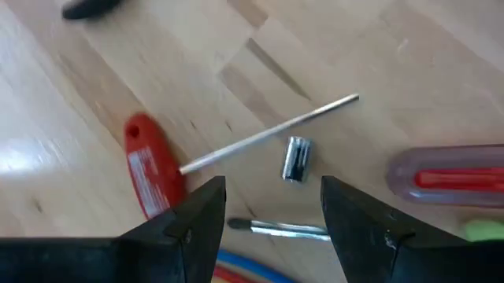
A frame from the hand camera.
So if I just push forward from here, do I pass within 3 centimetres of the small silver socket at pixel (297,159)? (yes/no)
yes
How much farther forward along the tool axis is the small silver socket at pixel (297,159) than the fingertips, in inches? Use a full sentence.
Moving straight along its axis, the tool tip reaches the level of the small silver socket at pixel (297,159) after 0.7 inches.
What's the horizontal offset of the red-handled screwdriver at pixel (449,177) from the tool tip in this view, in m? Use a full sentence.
The side offset from the fingertips to the red-handled screwdriver at pixel (449,177) works out to 0.064 metres right.
